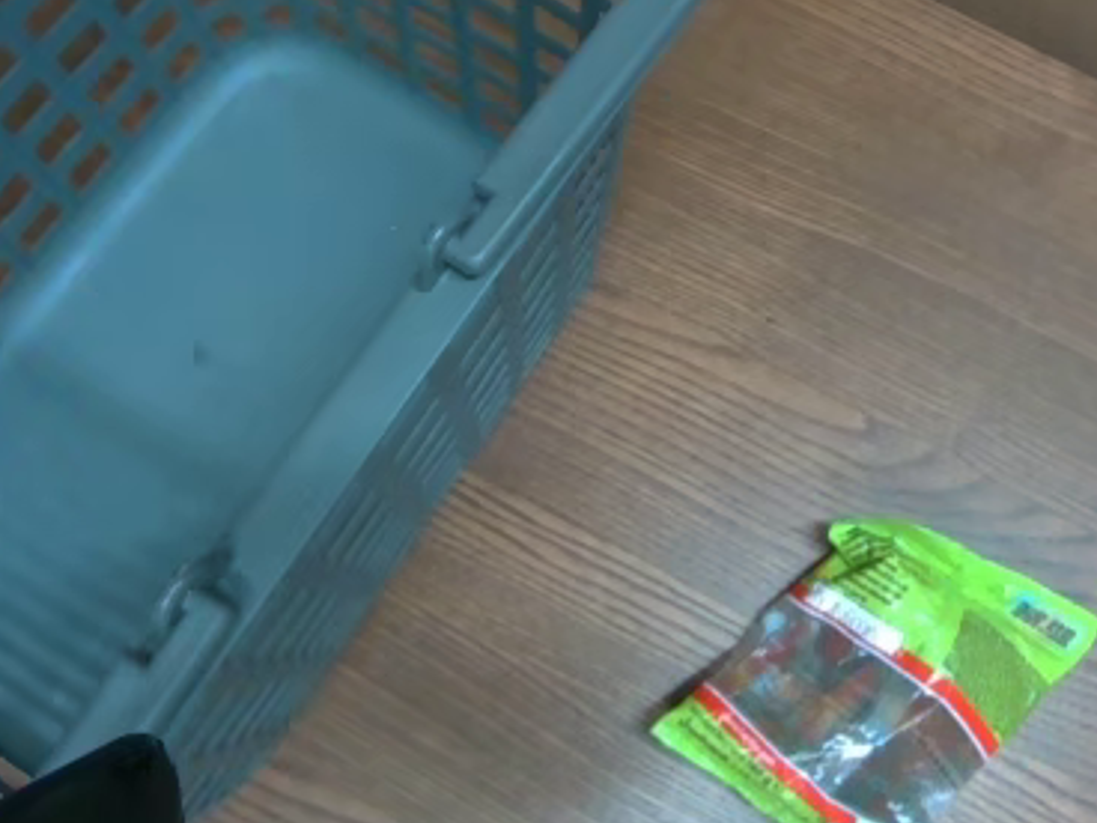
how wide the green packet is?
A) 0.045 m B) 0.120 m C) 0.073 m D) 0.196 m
B
